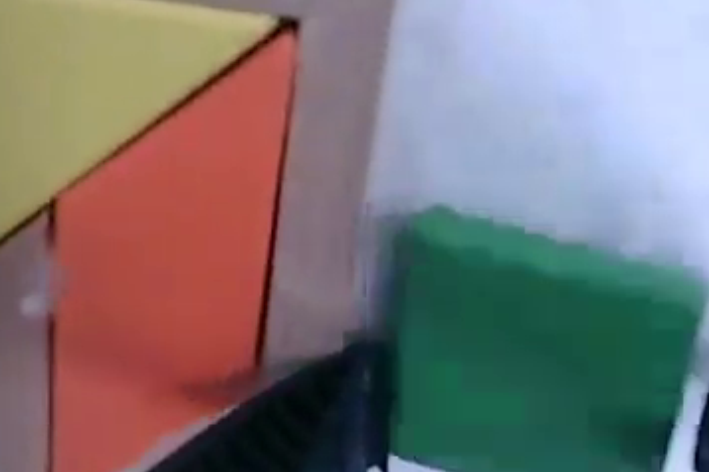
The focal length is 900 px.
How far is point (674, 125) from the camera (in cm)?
12.0
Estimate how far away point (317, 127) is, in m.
0.12
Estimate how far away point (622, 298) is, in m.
0.12
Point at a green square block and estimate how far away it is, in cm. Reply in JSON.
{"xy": [541, 355], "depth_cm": 12.3}
